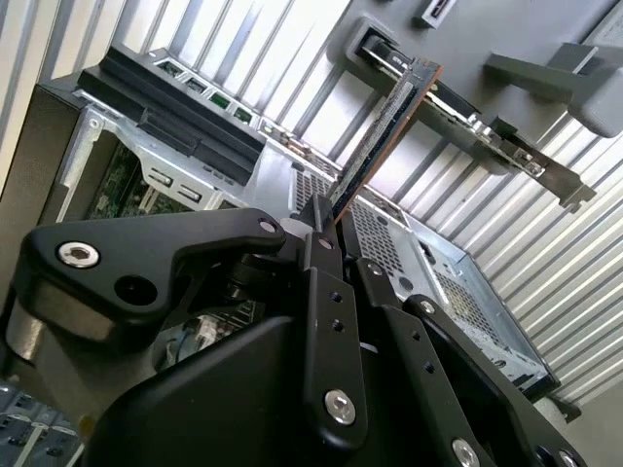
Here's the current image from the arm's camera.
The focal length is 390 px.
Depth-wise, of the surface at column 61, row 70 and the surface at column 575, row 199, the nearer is the surface at column 575, row 199.
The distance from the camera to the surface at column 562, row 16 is 29.6 cm.
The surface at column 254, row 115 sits 31.9 cm from the camera.
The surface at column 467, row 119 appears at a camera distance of 26.2 cm.
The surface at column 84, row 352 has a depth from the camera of 6.4 cm.
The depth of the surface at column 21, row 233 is 20.0 cm.
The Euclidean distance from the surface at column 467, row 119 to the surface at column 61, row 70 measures 31.8 cm.
